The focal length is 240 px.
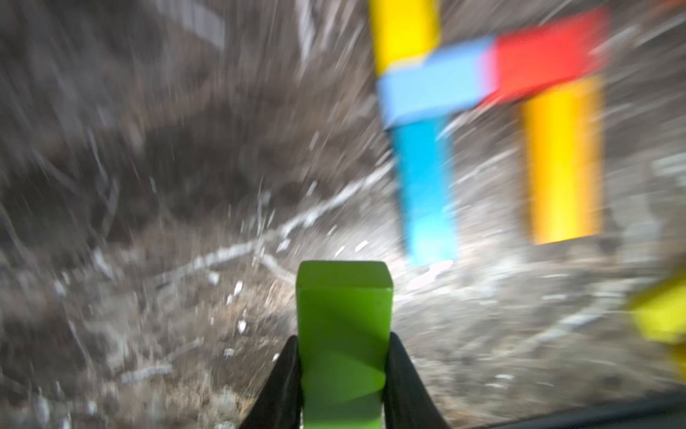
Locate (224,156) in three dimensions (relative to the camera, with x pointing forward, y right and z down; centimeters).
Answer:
(17.0, -8.0, -3.4)

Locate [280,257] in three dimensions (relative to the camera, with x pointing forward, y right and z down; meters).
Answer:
(0.182, -0.043, 0.035)

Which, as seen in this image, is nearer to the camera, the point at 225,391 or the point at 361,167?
the point at 361,167

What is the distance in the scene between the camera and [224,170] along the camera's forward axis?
0.564 feet

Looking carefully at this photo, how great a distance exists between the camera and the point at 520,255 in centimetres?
17.8

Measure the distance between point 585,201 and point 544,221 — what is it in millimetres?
42

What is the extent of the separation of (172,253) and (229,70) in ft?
0.43

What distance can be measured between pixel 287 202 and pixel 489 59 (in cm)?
15.2

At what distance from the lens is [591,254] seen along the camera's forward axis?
0.18 meters

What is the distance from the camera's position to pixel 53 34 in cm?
15.9

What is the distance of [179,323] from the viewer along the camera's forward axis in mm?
194

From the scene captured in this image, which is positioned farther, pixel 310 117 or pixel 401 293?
pixel 401 293

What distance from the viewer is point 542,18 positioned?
0.496 ft

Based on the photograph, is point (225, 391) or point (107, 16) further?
point (225, 391)

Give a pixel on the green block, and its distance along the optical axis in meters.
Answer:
(343,304), 0.071 meters

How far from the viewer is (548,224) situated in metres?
0.16

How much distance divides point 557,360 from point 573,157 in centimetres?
15.2

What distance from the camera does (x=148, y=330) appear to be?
196 millimetres
